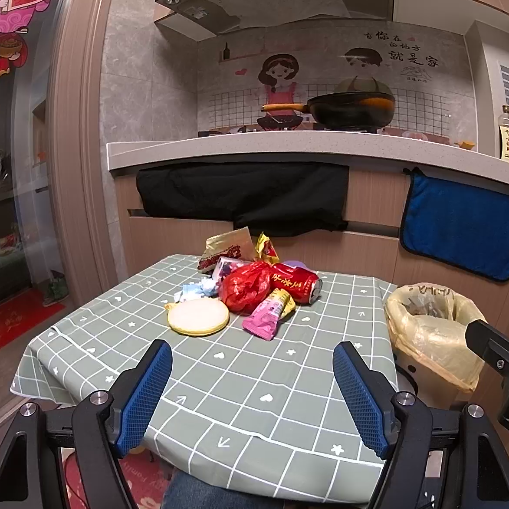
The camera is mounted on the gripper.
Roughly how long would you say the red plastic bag near (246, 285) is (centimeters)?
Answer: 11.0 centimeters
Which sits closer to the camera, the red plastic bag near (246, 285) or the pan near (364, 110), in this frame?
Answer: the red plastic bag
Could you work out the distance between the red plastic bag near (246, 285) and the pan near (364, 110) (centimeters)?
Answer: 64.0 centimeters
